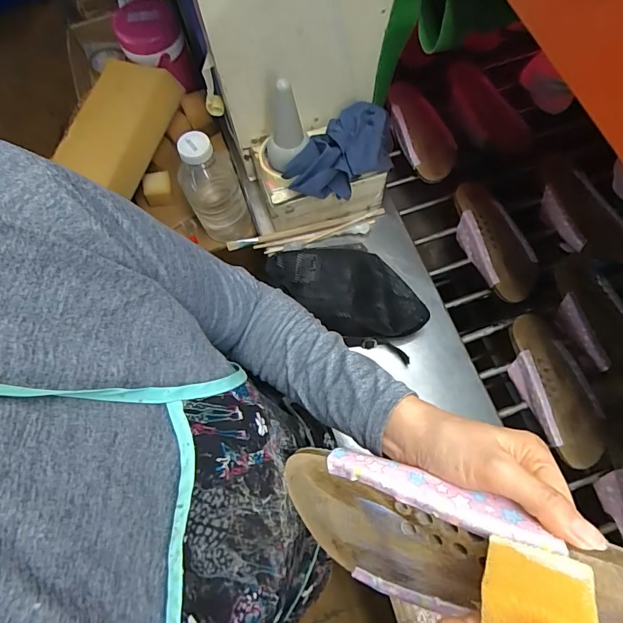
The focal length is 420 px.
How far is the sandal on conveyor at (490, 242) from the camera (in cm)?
72.4
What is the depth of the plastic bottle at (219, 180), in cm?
71.5
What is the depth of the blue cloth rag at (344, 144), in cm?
63.5
